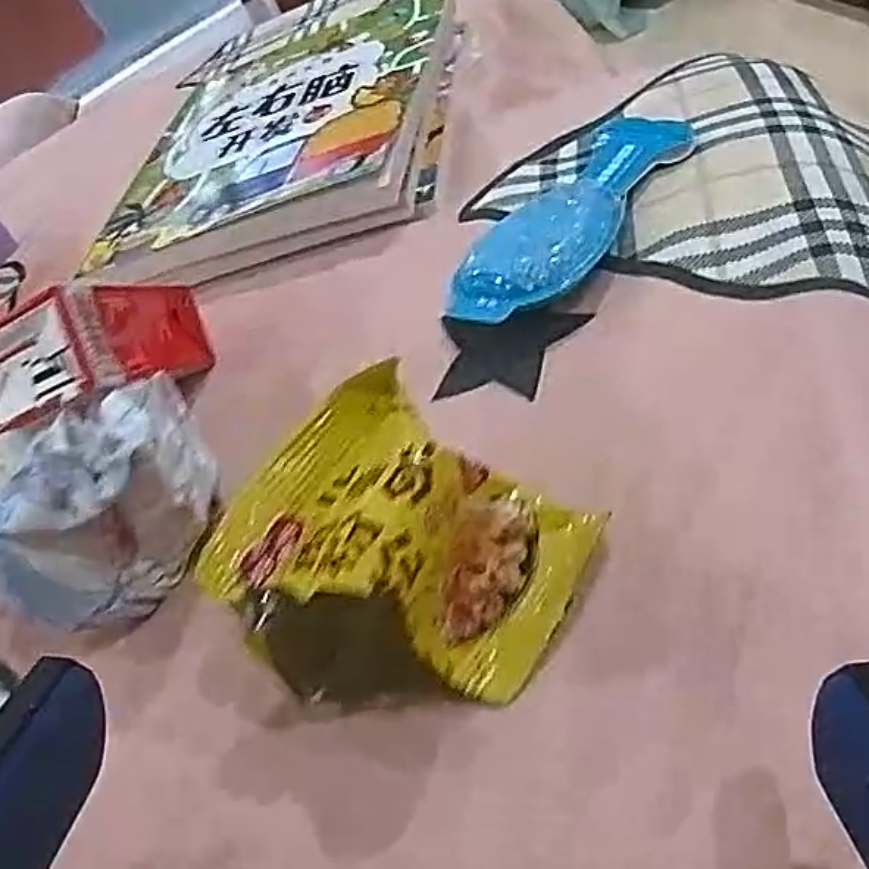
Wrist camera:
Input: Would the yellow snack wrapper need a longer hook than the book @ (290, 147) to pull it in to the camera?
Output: no
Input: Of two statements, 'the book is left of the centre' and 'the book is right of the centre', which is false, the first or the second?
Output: the second
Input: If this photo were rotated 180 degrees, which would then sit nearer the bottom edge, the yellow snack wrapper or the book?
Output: the book
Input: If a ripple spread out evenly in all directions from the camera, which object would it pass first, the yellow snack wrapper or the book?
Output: the yellow snack wrapper
